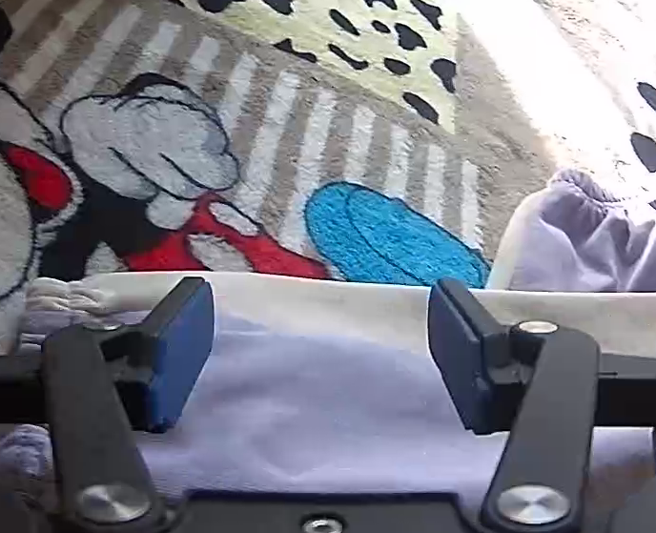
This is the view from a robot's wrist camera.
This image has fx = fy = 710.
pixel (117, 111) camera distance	31.2cm
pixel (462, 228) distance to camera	37.0cm
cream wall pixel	Cream wall not found
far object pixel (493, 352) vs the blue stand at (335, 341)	Blue stand not visible
